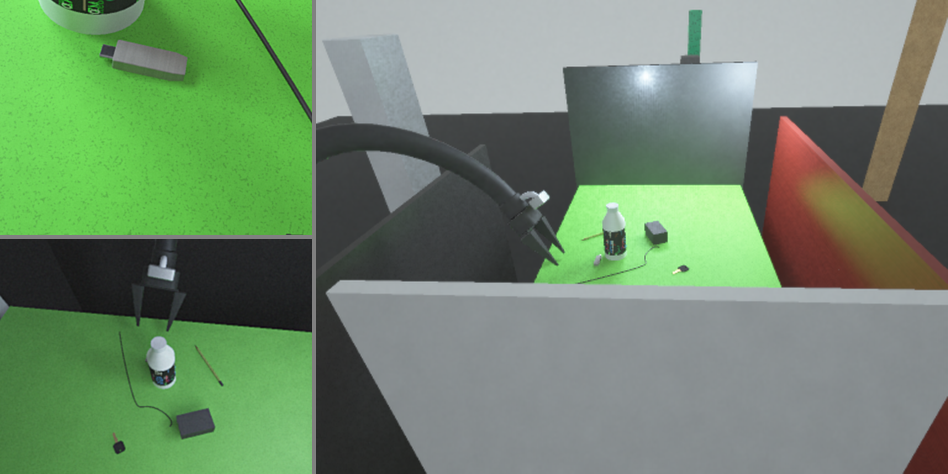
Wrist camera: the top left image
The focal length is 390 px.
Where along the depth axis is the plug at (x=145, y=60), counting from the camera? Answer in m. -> 0.191 m
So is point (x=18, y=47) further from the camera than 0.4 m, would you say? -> no
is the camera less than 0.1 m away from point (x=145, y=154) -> no
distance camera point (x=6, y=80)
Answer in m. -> 0.183 m
